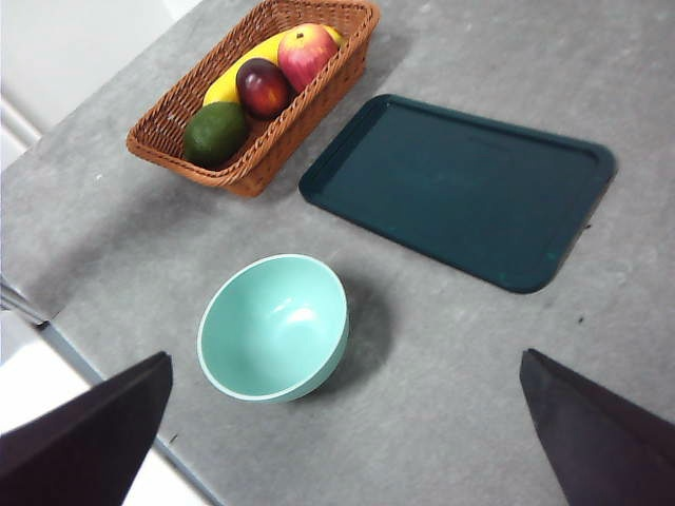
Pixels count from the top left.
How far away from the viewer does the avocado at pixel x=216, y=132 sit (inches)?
20.4

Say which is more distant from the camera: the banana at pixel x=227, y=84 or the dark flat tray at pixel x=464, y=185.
banana

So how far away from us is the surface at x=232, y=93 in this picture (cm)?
56.9

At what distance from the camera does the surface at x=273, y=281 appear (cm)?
40.0

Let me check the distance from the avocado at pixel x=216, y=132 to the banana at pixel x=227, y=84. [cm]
8.7

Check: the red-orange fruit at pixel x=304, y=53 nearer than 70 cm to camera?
Yes.

